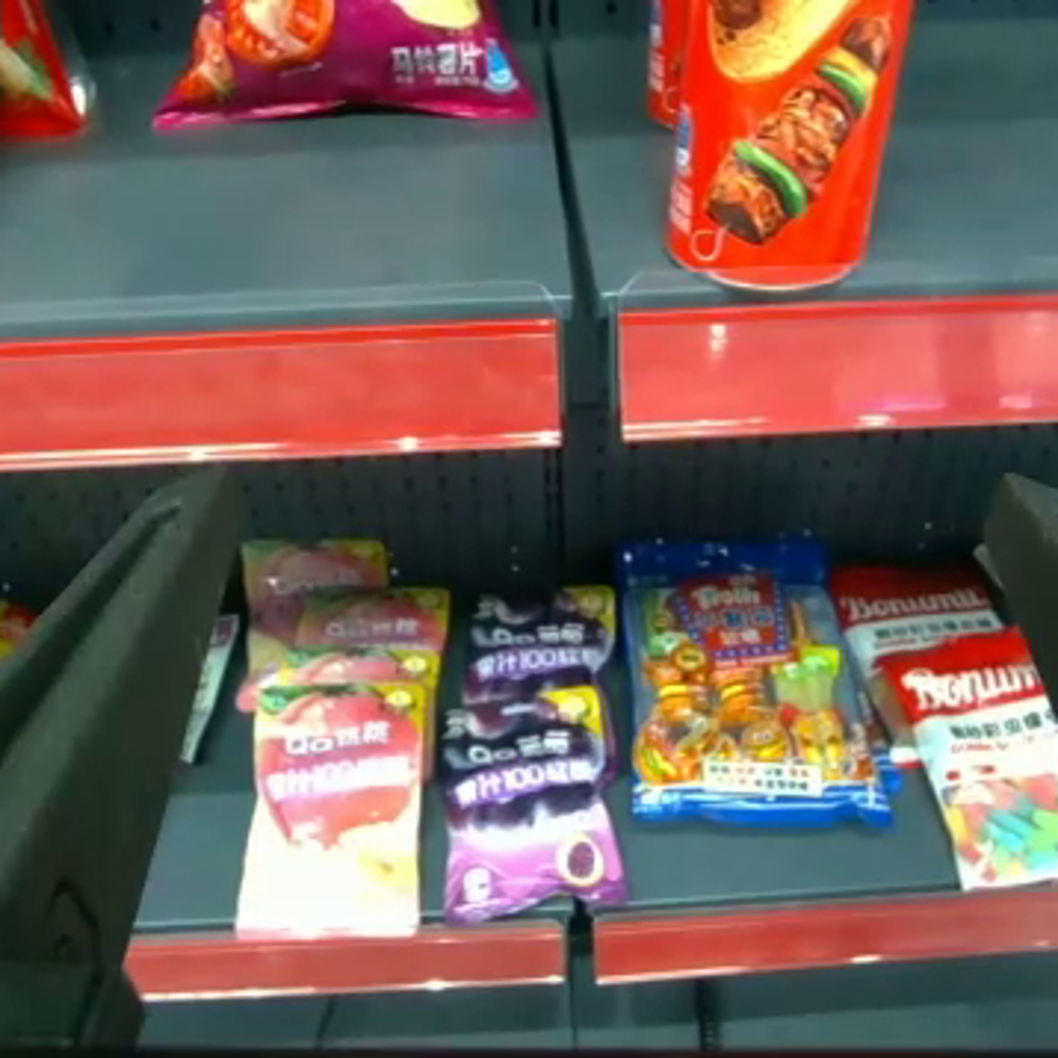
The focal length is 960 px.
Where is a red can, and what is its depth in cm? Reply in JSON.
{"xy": [793, 60], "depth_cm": 25.7}
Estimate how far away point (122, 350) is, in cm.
29.3
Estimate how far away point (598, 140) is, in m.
0.40
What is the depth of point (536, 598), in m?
0.75
